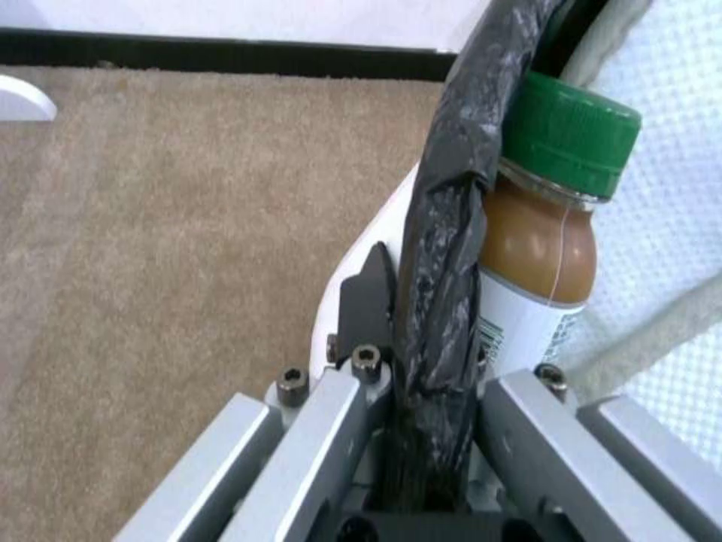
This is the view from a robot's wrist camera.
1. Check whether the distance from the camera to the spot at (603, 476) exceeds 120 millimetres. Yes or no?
no
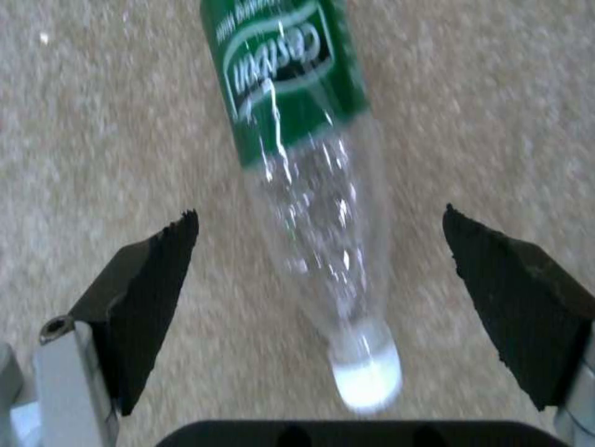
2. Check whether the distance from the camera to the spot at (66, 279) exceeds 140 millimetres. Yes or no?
yes
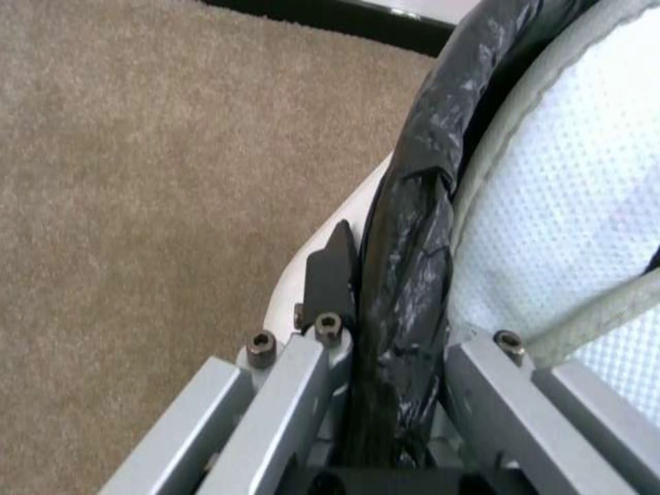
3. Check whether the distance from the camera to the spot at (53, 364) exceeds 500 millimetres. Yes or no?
no
